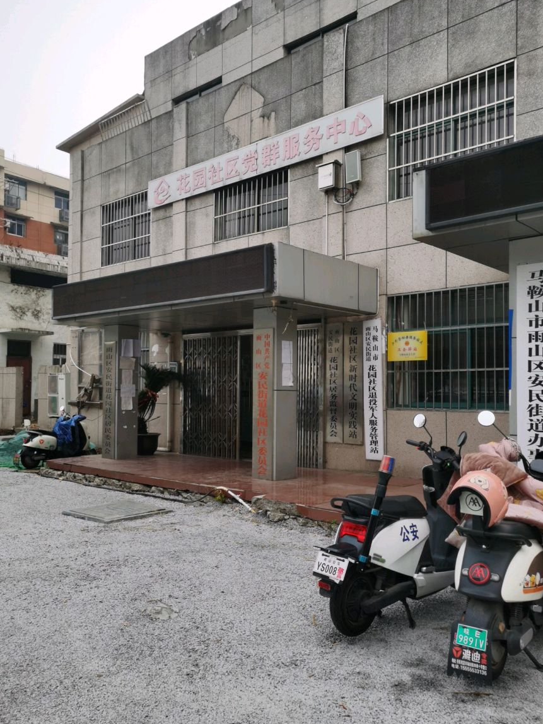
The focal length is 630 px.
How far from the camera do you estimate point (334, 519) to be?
22.8 feet

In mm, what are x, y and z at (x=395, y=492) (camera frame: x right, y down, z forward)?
(1561, 1654, 7890)

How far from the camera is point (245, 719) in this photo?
2.80 meters

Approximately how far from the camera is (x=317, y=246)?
10.7 meters

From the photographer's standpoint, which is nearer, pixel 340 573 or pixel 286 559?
pixel 340 573

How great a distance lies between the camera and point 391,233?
9.81 m

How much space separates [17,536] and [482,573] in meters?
4.89

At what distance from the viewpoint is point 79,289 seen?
11.2 meters

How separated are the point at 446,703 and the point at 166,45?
1470 centimetres

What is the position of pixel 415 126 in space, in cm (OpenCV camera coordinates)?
(220, -359, 966)

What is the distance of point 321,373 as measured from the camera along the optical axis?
10418 mm

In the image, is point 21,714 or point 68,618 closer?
point 21,714

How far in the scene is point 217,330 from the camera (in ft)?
40.0

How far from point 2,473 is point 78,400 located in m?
3.84

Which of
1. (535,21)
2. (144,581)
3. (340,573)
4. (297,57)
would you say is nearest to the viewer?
(340,573)

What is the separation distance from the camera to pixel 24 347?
22.5 m

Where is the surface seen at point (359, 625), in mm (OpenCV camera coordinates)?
(535, 1608, 3792)

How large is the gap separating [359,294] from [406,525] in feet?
19.2

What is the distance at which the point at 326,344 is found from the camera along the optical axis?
410 inches

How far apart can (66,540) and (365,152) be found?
7.41 metres

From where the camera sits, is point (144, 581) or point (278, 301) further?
point (278, 301)

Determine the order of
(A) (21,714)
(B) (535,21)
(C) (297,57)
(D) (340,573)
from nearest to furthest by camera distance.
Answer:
(A) (21,714), (D) (340,573), (B) (535,21), (C) (297,57)

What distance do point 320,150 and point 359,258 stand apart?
200 cm
